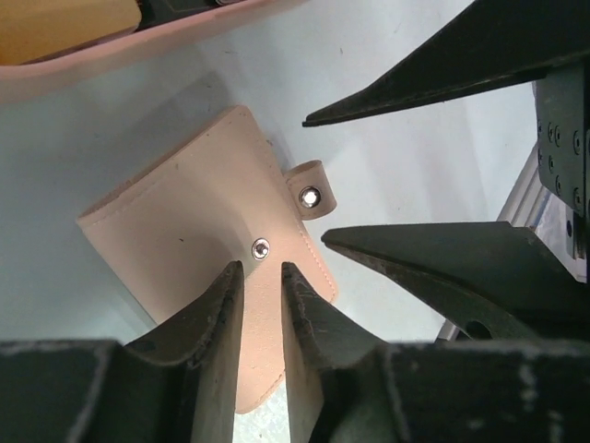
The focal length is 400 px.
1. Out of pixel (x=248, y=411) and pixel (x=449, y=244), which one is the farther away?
pixel (x=248, y=411)
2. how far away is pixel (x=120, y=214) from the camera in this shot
12 cm
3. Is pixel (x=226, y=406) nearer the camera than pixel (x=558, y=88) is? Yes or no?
yes
